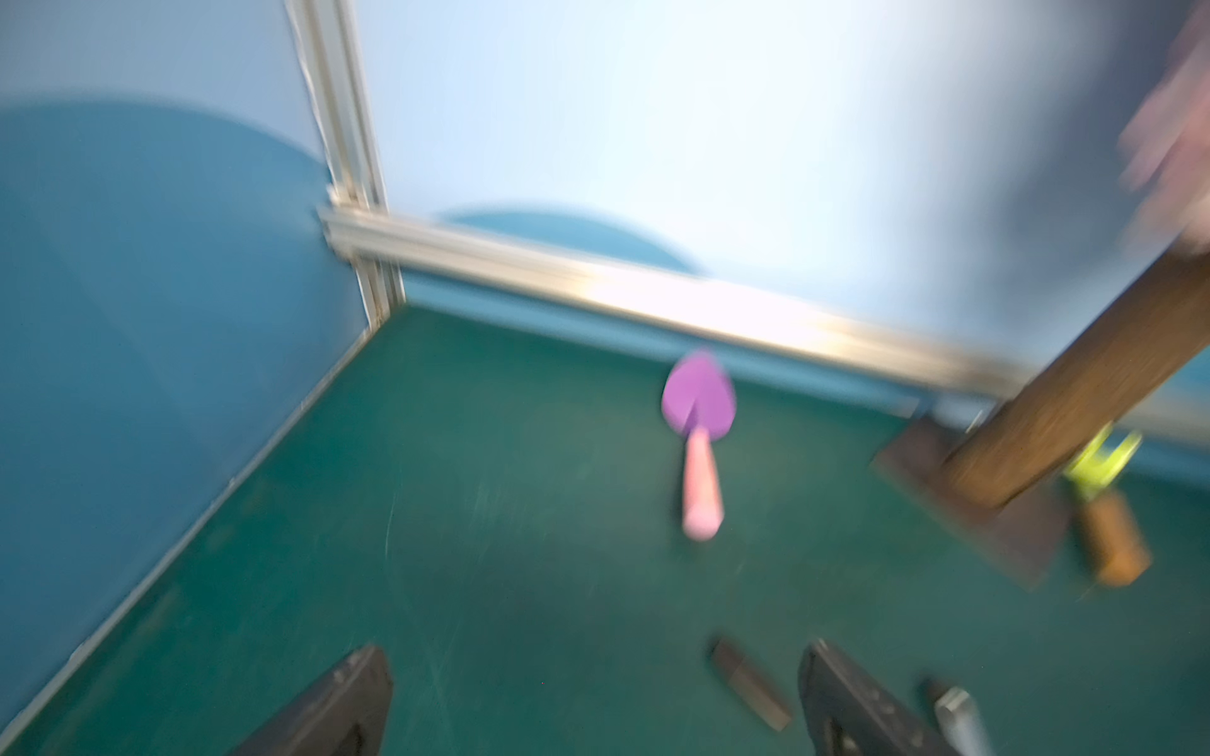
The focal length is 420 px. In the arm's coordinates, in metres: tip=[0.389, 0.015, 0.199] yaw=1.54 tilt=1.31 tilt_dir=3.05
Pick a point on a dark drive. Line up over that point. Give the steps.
Dark drive: pixel (750, 685)
Spot straight below the gripper: below the image
Error right in the image ≈ 0.127 m
Error up in the image ≈ 0.040 m
Image right, in the arm's axes = (cos(yaw), sin(yaw)) = (cos(1.54), sin(1.54)) = (0.031, 1.000)
Image up, in the arm's axes = (-sin(yaw), cos(yaw)) = (-1.000, 0.031)
Move = error right × image right + error up × image up = 0.127 × (0.031, 1.000) + 0.040 × (-1.000, 0.031) = (-0.036, 0.128) m
Goal = tip + move = (0.389, 0.015) + (-0.036, 0.128) = (0.353, 0.143) m
Length of the move = √((-0.036)² + 0.128²) = 0.133 m
Lined up to begin with (within 0.02 m)? 0.133 ≥ 0.02, so no
